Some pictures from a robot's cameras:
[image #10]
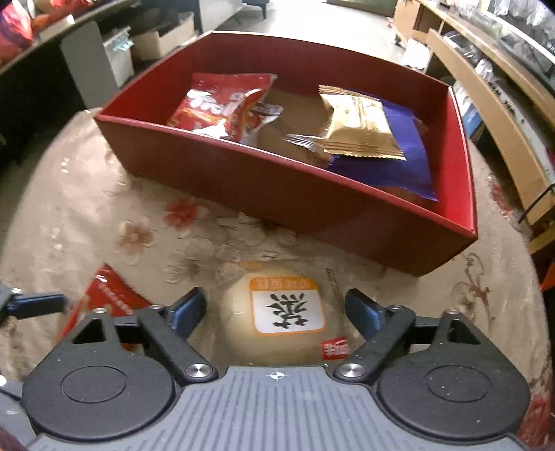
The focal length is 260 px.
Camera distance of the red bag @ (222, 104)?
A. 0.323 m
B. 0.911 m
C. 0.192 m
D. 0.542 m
C
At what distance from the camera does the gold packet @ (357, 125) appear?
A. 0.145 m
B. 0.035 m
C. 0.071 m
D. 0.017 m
A
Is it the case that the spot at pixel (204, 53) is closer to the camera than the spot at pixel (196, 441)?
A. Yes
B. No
B
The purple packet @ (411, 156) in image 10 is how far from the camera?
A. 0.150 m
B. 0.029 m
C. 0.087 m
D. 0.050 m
A
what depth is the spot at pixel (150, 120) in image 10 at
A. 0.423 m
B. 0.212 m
B
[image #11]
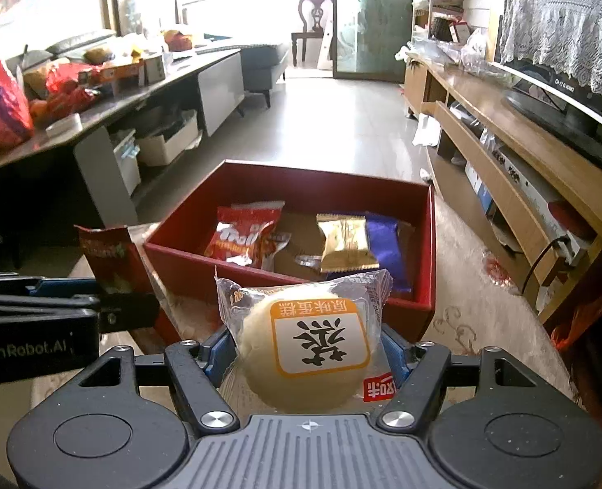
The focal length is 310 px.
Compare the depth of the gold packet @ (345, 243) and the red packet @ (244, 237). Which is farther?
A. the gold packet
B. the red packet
B
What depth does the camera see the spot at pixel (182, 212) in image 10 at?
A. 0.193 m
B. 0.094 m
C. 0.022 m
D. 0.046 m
A
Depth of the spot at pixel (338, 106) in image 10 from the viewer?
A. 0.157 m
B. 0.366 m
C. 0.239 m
A
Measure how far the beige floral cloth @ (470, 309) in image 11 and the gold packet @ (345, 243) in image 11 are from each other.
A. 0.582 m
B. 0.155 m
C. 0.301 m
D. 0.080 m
B
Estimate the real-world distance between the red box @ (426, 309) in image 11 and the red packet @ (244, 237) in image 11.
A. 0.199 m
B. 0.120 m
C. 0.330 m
A
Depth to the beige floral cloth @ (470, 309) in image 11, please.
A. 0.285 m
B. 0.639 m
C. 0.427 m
A
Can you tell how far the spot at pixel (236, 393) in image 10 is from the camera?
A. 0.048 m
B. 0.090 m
A
